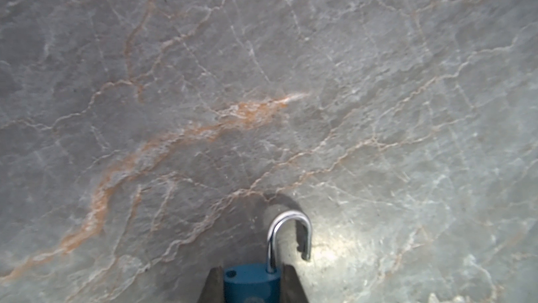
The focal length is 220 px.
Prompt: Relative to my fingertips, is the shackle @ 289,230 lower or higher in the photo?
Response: higher

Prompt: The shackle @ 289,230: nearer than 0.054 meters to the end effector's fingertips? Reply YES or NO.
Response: YES

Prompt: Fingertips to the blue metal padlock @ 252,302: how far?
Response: 0.4 inches

